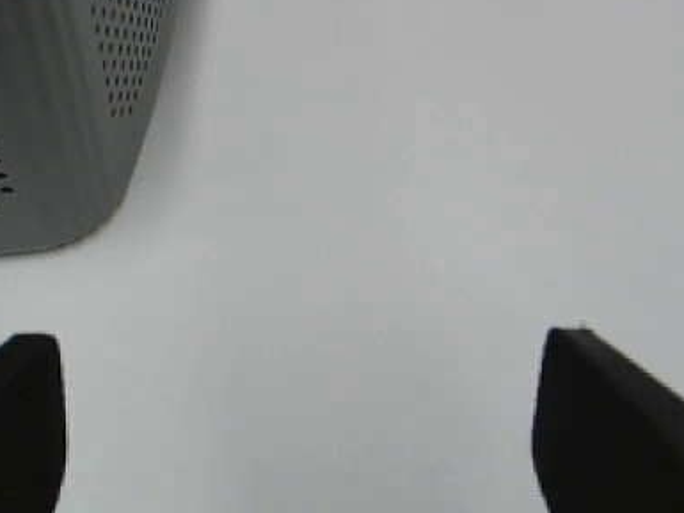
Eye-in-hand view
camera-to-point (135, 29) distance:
425 millimetres
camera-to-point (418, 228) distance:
440 millimetres
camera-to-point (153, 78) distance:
480 millimetres
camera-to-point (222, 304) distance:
412 millimetres
